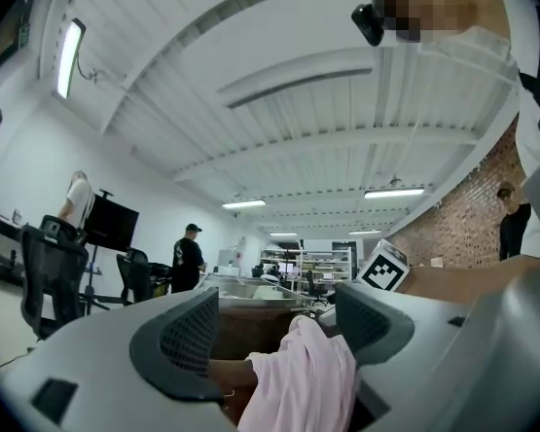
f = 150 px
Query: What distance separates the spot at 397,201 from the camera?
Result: About 3.3 m.
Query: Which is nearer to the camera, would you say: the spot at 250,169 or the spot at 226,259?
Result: The spot at 250,169.
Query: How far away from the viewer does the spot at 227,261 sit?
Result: About 4.3 m.
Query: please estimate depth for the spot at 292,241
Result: About 5.7 m.
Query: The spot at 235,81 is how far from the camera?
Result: About 1.0 m.
